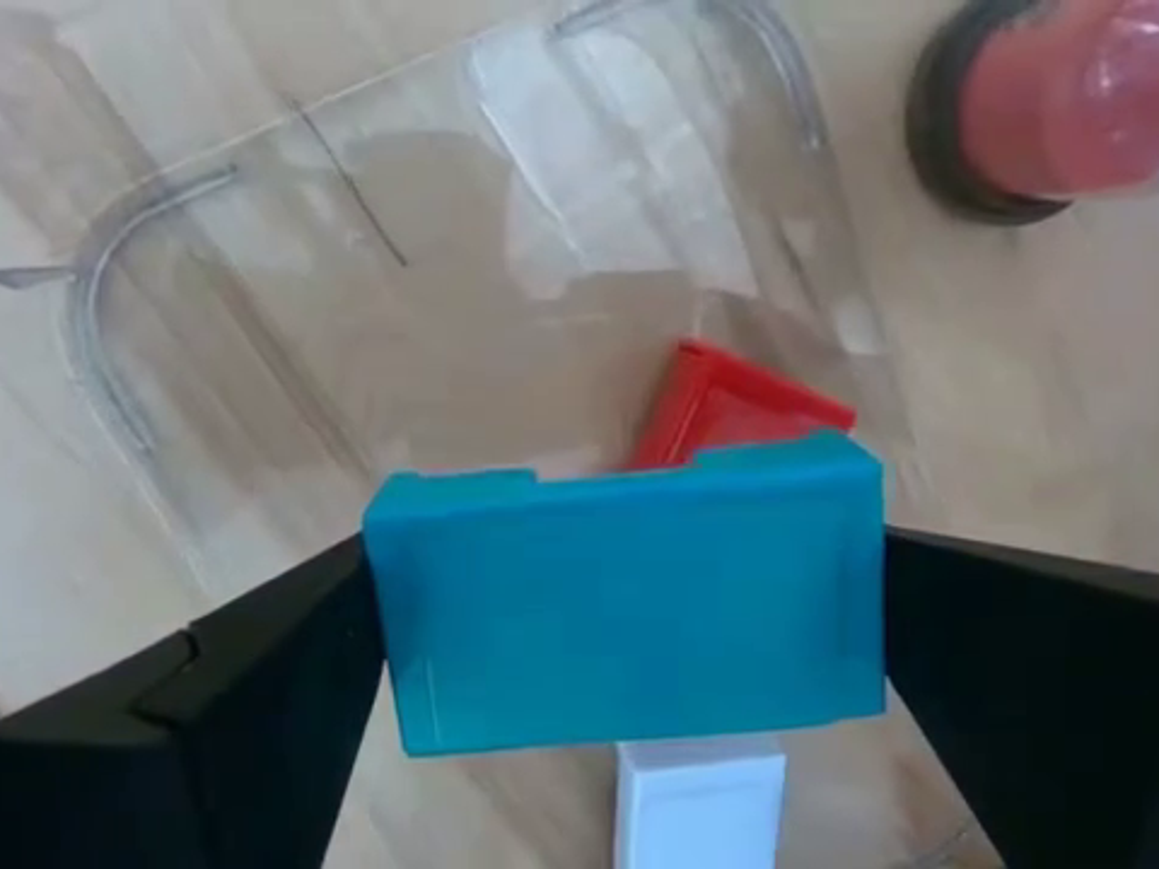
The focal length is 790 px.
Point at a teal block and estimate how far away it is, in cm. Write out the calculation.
Pixel: (621, 580)
Edges: (383, 623), (883, 572)
Span in the image = sqrt((883 - 383)^2 + (623 - 572)^2) = 503 px
True span ≈ 6.1 cm
Distance from the camera = focal length * true span / span in the image = 790 * 6.1 / 503 = 9.6 cm
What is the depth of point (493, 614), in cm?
9.6
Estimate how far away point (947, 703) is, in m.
0.088
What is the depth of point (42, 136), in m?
0.133
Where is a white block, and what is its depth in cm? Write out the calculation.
Pixel: (701, 809)
Edges: (616, 801), (783, 801)
Span in the image = 783 - 616 = 167 px
True span ≈ 3.7 cm
Distance from the camera = focal length * true span / span in the image = 790 * 3.7 / 167 = 17.5 cm
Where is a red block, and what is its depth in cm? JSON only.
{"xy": [720, 404], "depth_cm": 16.2}
